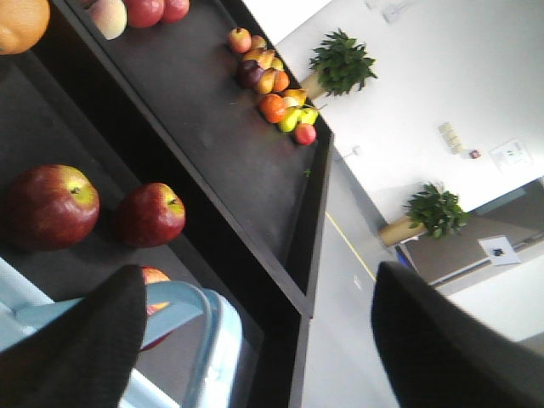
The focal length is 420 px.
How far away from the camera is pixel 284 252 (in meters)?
0.89

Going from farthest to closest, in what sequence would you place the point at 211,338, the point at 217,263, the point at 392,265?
the point at 217,263 > the point at 211,338 > the point at 392,265

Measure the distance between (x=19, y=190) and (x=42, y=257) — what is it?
96mm

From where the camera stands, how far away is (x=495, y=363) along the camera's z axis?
0.07m

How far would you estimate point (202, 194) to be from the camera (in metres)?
0.60

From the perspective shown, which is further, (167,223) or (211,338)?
(167,223)

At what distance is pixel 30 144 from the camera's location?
49.1 cm

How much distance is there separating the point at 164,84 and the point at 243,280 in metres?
0.45

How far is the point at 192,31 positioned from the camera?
1.21 meters

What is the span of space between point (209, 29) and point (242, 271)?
1.00 meters

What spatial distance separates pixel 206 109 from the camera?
3.175 feet

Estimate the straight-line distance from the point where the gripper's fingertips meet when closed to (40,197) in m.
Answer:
0.30

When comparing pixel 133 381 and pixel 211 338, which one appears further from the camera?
pixel 133 381

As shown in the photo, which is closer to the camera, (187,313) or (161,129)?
(187,313)

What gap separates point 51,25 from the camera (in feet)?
1.78

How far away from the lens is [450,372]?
0.251ft

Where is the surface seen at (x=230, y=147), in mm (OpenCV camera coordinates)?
(-73, -86, 962)

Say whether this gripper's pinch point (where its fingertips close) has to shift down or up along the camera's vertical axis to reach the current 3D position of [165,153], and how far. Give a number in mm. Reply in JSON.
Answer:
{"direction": "up", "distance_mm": 74}

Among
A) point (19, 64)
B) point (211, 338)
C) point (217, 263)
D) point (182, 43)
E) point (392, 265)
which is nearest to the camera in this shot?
point (392, 265)

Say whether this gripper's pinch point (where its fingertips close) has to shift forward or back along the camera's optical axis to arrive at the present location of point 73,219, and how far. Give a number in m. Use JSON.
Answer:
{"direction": "forward", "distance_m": 0.256}

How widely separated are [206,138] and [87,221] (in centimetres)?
51.0

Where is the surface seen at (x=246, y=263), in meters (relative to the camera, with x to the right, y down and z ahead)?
(-0.024, 0.118, 0.627)

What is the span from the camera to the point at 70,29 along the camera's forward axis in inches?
21.17

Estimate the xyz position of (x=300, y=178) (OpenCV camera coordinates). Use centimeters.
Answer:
(11.7, -1.9, 129.7)

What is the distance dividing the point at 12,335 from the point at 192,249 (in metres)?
0.40

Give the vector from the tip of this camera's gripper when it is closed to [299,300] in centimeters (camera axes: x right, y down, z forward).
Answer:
(5.7, 15.0, 53.7)

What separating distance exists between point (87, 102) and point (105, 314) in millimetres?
541
